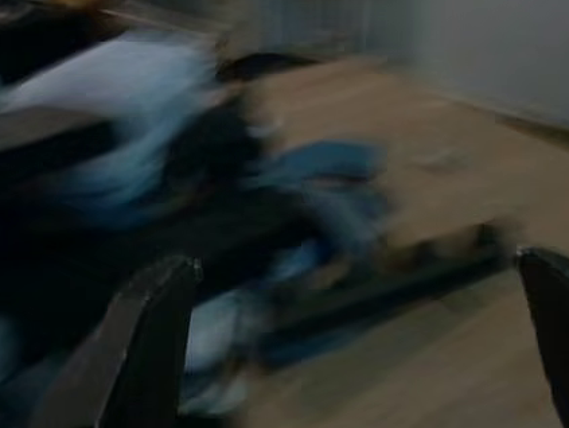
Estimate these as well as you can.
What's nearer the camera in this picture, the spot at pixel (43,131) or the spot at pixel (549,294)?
the spot at pixel (549,294)
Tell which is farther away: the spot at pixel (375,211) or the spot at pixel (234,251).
the spot at pixel (375,211)
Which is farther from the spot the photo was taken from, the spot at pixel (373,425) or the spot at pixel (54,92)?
the spot at pixel (54,92)
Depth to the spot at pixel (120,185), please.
38.5 centimeters
